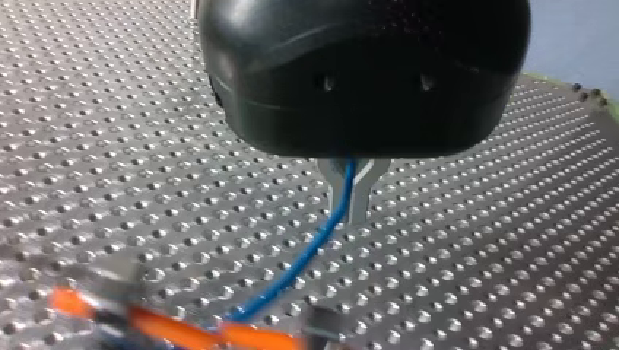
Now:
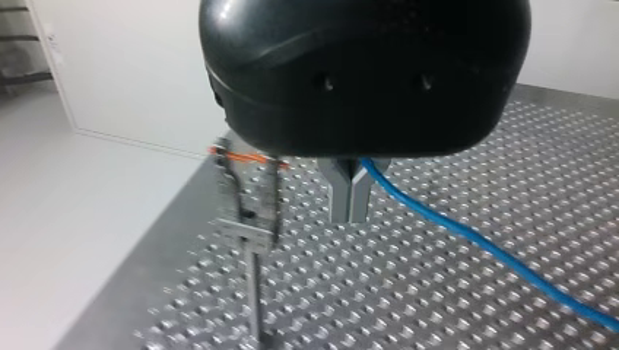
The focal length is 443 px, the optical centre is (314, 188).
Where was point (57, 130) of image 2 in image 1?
out of view
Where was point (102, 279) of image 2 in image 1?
out of view
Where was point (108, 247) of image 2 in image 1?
out of view
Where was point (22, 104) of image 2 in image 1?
out of view
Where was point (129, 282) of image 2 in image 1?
out of view
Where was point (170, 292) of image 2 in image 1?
out of view
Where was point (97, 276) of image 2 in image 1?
out of view
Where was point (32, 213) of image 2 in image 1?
out of view
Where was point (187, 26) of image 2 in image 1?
out of view
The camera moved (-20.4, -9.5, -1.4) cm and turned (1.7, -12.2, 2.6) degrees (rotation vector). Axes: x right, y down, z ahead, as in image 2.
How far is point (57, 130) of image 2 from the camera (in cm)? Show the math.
In image 1: out of view, so can't triangulate
Depth ≈ 168.7 cm
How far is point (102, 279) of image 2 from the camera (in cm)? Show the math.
In image 1: out of view, so can't triangulate
Depth ≈ 120.8 cm
